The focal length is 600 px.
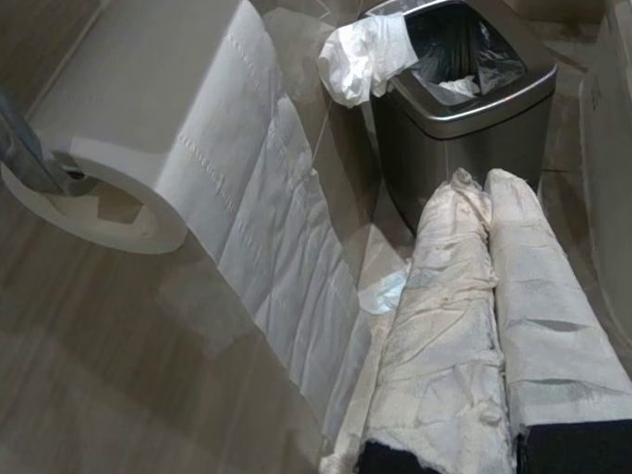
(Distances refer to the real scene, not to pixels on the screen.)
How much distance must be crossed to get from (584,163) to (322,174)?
44.2cm

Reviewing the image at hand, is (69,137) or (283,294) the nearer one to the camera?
(69,137)

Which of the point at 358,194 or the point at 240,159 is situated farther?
the point at 358,194

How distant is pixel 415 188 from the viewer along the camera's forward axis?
0.733 meters

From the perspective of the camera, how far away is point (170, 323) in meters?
0.411

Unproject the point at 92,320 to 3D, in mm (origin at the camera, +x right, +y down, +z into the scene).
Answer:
(-113, 43, 337)

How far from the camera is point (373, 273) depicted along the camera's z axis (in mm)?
854

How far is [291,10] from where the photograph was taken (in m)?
0.544

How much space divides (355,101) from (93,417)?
0.417 m

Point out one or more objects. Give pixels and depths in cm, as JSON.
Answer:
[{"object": "steel bin", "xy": [469, 118], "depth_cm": 60.1}]

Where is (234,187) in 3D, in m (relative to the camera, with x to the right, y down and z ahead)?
(-0.033, -0.021, 0.264)

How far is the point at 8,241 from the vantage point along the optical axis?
0.280m

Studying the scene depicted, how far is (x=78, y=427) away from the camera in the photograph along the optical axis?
33.6 centimetres

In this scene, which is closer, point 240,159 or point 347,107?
point 240,159

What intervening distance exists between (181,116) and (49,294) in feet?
0.428

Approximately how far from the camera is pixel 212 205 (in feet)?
0.813

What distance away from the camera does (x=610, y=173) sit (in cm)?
71.0

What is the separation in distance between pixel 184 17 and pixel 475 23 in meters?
0.541
